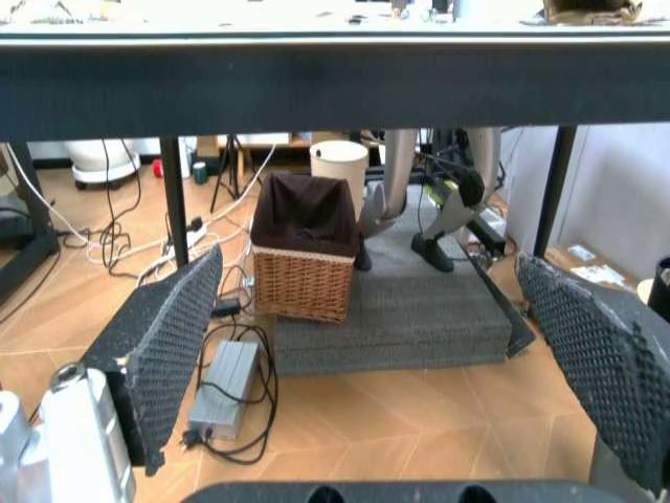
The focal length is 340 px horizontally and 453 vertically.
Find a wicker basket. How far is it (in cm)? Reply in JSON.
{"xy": [306, 260], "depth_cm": 99.6}
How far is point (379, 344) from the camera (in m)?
1.064
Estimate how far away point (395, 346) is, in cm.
107.3
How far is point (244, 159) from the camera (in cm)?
237.8
